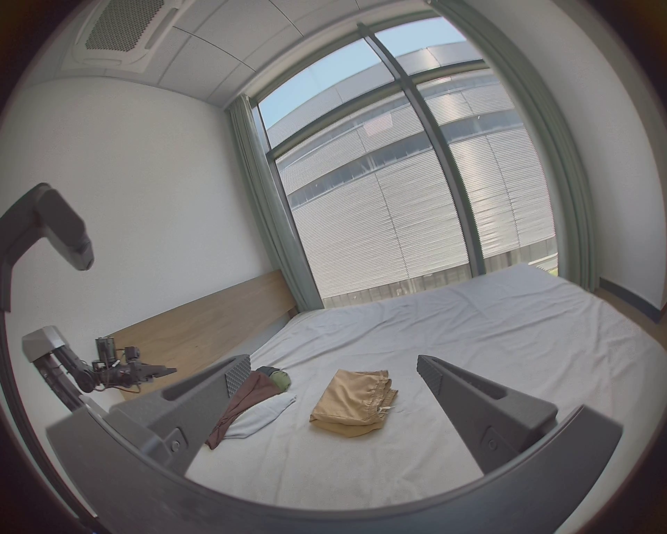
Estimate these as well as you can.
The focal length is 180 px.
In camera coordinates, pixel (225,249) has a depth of 1.31m.
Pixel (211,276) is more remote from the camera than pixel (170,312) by 0.35m.
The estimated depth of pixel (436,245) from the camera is 1.26m.
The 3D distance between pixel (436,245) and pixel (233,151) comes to 2.15m.
